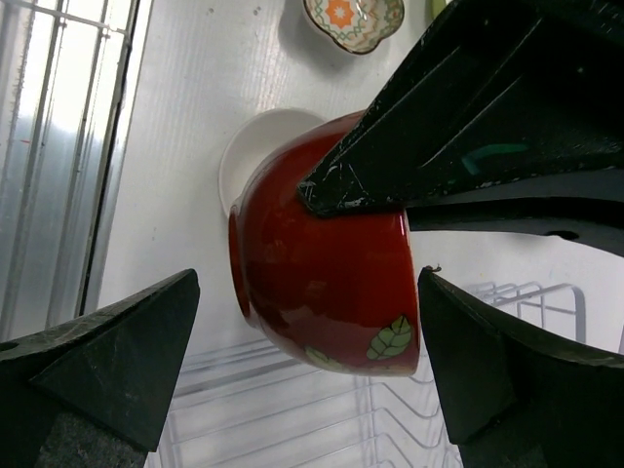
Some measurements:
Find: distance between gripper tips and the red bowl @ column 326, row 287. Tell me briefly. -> 2.9 centimetres.
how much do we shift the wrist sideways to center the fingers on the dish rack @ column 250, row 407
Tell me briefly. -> Should be 6.2 centimetres to the left.
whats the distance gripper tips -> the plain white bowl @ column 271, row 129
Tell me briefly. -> approx 19.8 centimetres
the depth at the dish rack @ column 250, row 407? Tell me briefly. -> Approximately 36.7 centimetres.
